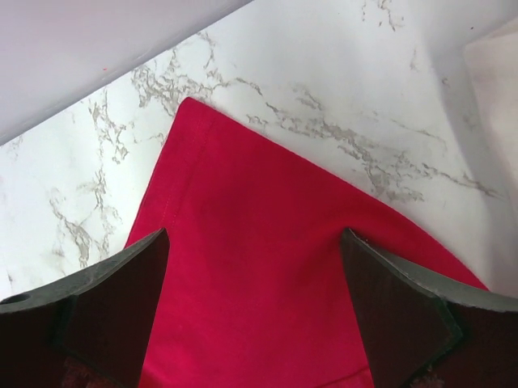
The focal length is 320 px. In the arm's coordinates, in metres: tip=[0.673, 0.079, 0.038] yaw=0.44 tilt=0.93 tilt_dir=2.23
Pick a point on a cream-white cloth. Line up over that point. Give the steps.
Cream-white cloth: at (491, 56)
Going straight down, the gripper lands at: (264, 235)
Gap right in the picture ~ 0.099 m
Gap up in the picture ~ 0.073 m
Picture right, in the arm's axes = (cos(yaw), sin(yaw)) = (cos(0.44), sin(0.44)) = (0.905, 0.426)
Picture up, in the arm's axes = (-sin(yaw), cos(yaw)) = (-0.426, 0.905)
Move = gap right * picture right + gap up * picture up = 0.099 * (0.905, 0.426) + 0.073 * (-0.426, 0.905) = (0.058, 0.108) m
New position = tip + move = (0.673, 0.079) + (0.058, 0.108) = (0.731, 0.187) m
Length of the move = sqrt(0.058**2 + 0.108**2) = 0.123 m
Lined up before the move (within 0.02 m)? 0.123 >= 0.02, so no
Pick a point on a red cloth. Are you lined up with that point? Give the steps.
Red cloth: at (254, 313)
Going straight down, the gripper lands at: (264, 235)
Gap right in the picture ~ -0.007 m
Gap up in the picture ~ -0.043 m
Picture right, in the arm's axes = (cos(yaw), sin(yaw)) = (cos(0.44), sin(0.44)) = (0.905, 0.426)
Picture up, in the arm's axes = (-sin(yaw), cos(yaw)) = (-0.426, 0.905)
Move = gap right * picture right + gap up * picture up = -0.007 * (0.905, 0.426) + (-0.043) * (-0.426, 0.905) = (0.012, -0.042) m
New position = tip + move = (0.673, 0.079) + (0.012, -0.042) = (0.685, 0.037) m
Length of the move = sqrt(0.012**2 + (-0.042)**2) = 0.044 m
Lined up (within 0.02 m)? 0.044 >= 0.02, so no
